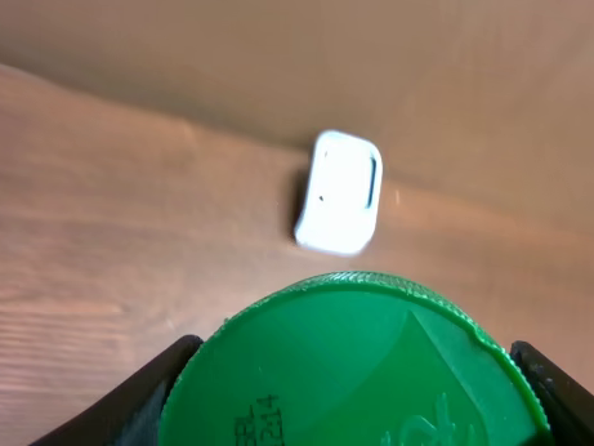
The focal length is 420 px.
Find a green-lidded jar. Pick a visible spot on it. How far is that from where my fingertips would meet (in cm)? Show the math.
Where the fingertips would meet: pixel (346, 363), depth ≈ 9.5 cm
Green-lidded jar: pixel (353, 362), depth ≈ 6.6 cm
Ahead = object depth - fingertip depth = 6.6 - 9.5 = -2.9 cm
Right of the fingertips ≈ 0.1 cm
Down from the fingertips ≈ -1.1 cm
Total distance = √(ahead² + right² + down²) = √((-2.9)² + 0.1² + (-1.1)²) = 3.1 cm
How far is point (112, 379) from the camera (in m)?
0.379
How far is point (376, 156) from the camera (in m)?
0.536
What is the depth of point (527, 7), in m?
0.429
